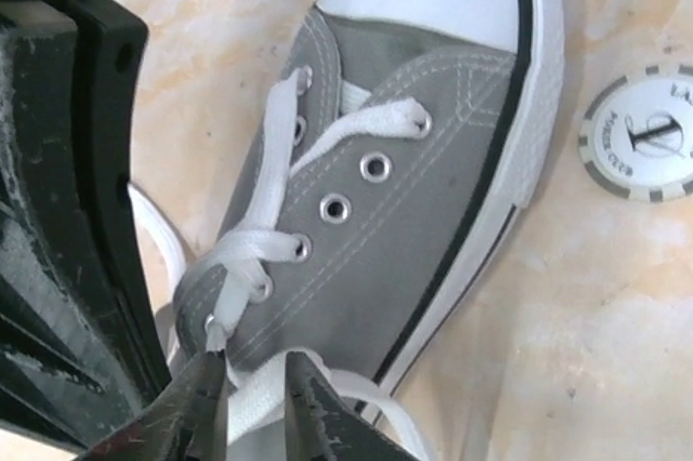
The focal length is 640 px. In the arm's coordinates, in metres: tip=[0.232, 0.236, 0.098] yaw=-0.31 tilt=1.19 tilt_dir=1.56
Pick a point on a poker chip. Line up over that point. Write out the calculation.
Poker chip: pixel (659, 132)
Spot straight below the gripper: (367, 381)
Offset right in the picture: about 0.084 m
Offset up in the picture: about 0.069 m
Picture right, in the arm's axes = (cos(yaw), sin(yaw)) = (cos(-0.31), sin(-0.31)) = (0.952, -0.305)
Picture up, in the arm's axes = (-sin(yaw), cos(yaw)) = (0.305, 0.952)
Move = offset right * picture right + offset up * picture up = 0.084 * (0.952, -0.305) + 0.069 * (0.305, 0.952) = (0.101, 0.040) m
Target = tip + move = (0.232, 0.236) + (0.101, 0.040) = (0.333, 0.276) m
Length of the move = sqrt(0.101^2 + 0.040^2) = 0.109 m
Lined up before moving (within 0.02 m)? 0.109 >= 0.02, so no
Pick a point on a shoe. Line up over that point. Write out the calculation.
Shoe: pixel (385, 191)
Spot straight below the gripper: (367, 381)
Offset right in the picture: about 0.015 m
Offset up in the picture: about 0.053 m
Picture right, in the arm's axes = (cos(yaw), sin(yaw)) = (cos(-0.31), sin(-0.31)) = (0.952, -0.305)
Picture up, in the arm's axes = (-sin(yaw), cos(yaw)) = (0.305, 0.952)
Move = offset right * picture right + offset up * picture up = 0.015 * (0.952, -0.305) + 0.053 * (0.305, 0.952) = (0.030, 0.046) m
Target = tip + move = (0.232, 0.236) + (0.030, 0.046) = (0.262, 0.282) m
Length of the move = sqrt(0.030^2 + 0.046^2) = 0.055 m
Lined up before moving (within 0.02 m)? 0.055 >= 0.02, so no
